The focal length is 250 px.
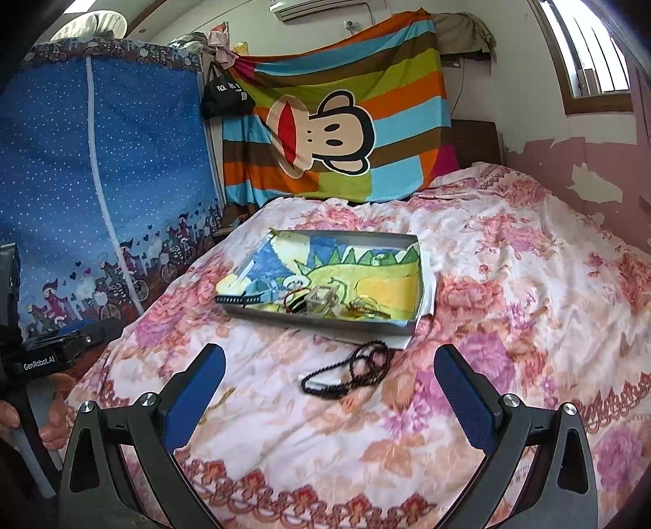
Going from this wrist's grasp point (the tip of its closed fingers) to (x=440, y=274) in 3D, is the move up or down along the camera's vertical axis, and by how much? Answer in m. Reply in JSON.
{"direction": "up", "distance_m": 0.036}

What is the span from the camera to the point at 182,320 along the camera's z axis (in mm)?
419

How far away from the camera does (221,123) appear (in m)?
1.35

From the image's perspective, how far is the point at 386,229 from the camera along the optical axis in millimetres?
752

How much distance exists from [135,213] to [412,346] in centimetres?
109.1

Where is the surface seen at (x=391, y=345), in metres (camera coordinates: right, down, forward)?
(0.094, 0.104, 0.348)

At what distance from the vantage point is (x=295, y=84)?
1.33 metres

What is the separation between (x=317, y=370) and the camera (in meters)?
0.33

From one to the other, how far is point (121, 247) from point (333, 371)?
3.105ft

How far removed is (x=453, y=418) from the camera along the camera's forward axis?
8.52 inches

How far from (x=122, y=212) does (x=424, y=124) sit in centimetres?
163.3

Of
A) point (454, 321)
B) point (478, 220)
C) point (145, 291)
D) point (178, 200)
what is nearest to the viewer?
point (454, 321)

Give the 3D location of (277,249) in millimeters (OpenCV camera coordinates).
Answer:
(-118, -60, 587)

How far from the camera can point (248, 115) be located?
4.510 feet

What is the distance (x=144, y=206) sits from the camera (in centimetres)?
83.8

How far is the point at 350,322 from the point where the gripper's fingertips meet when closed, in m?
0.24

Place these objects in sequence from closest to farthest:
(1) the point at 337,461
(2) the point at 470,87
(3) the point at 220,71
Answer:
(1) the point at 337,461 < (3) the point at 220,71 < (2) the point at 470,87

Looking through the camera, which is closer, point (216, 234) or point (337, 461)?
point (337, 461)

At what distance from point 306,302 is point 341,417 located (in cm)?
19.0

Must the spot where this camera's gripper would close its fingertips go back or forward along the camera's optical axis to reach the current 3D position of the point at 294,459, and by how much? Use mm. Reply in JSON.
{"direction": "forward", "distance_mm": 56}

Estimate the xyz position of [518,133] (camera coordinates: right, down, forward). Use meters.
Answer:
(1.292, -0.949, 1.102)

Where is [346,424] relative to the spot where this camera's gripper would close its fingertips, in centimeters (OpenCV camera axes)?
(2.0, 12.1, 10.0)

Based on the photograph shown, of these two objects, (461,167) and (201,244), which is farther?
(461,167)

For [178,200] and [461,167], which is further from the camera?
[461,167]

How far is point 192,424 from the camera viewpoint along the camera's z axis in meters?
0.07

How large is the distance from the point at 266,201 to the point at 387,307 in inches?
46.39

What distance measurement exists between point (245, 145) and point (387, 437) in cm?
170.1
